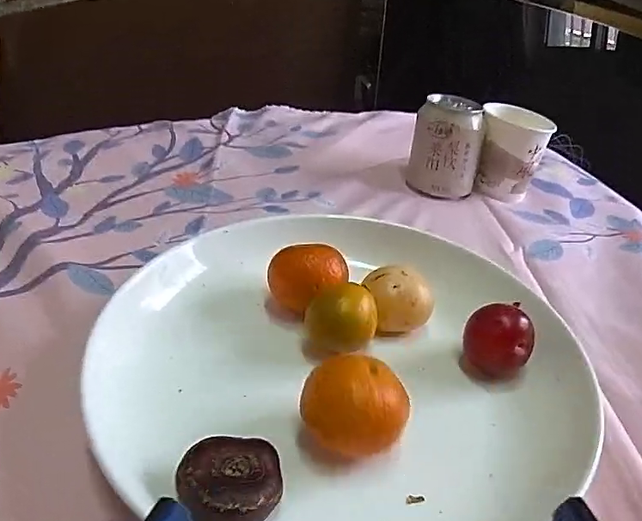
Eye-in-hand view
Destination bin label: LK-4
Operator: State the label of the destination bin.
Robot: The destination bin is labeled LK-4.
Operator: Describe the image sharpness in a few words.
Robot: Somewhat soft, with little fine detail
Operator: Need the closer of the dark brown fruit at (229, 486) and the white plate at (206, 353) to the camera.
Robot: The dark brown fruit
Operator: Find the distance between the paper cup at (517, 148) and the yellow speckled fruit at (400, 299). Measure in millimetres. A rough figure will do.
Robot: 259 mm
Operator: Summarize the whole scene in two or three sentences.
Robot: A large white plate holding several round fruits and a dark brown item sits on a table covered with a pink cloth patterned with branches and leaves. A drink can and a paper cup stand behind the plate. The background is mostly dark.
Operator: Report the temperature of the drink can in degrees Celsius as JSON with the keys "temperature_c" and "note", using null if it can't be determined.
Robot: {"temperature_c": null, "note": "The can's temperature can't be told from a photo."}
